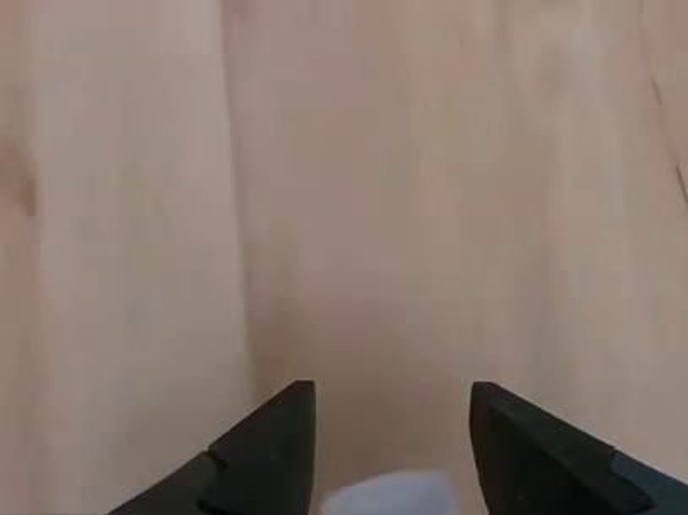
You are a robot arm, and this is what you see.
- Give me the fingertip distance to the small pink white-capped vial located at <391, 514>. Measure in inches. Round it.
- About 1 inch straight-line.
